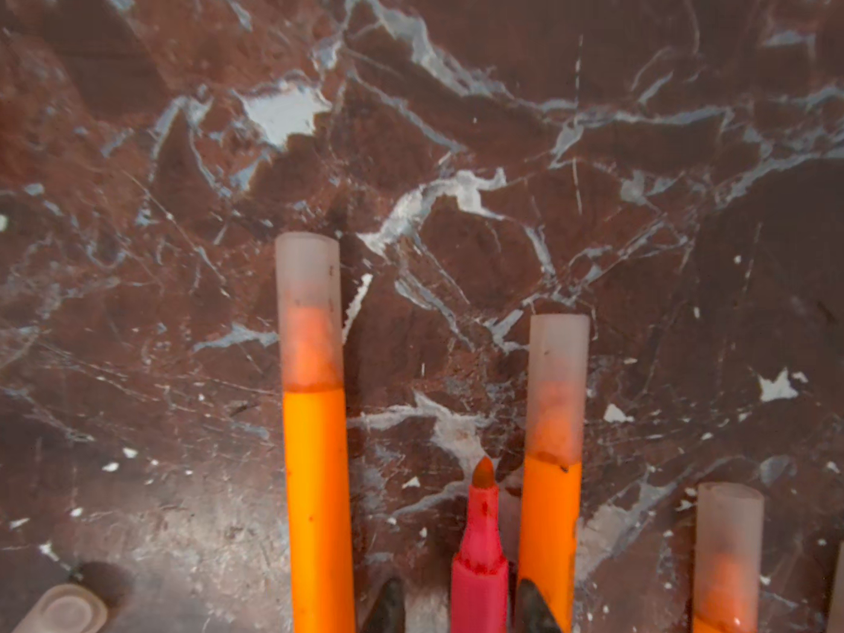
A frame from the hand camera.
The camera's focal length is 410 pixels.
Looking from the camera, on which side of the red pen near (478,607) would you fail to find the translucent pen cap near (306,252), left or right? right
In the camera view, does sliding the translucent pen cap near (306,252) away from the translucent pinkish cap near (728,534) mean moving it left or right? left
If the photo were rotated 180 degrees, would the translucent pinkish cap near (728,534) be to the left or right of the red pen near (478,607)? left
